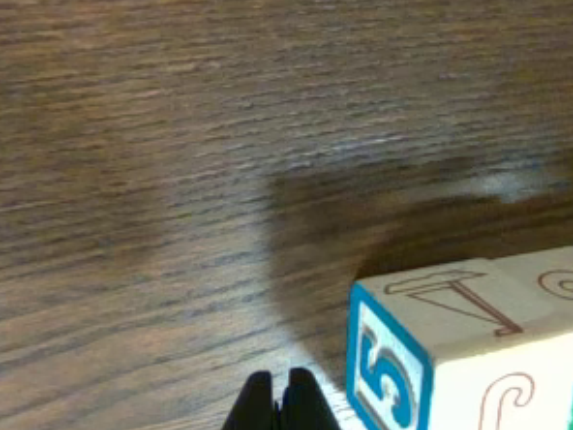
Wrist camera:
What distance is the point at (271, 12) from the camera at? Measure in centimeters. Round it.
10 cm
Say the depth of the point at (525, 200). Measure in centimeters. Round it.
14 cm
Range to the point at (35, 427)? Measure in centimeters. Round it.
12 cm
In this picture, how far from the camera is the point at (386, 124)? Measure in centimeters. Round it.
12 cm
Is distance camera to the point at (513, 8) smaller than 20 cm?
yes
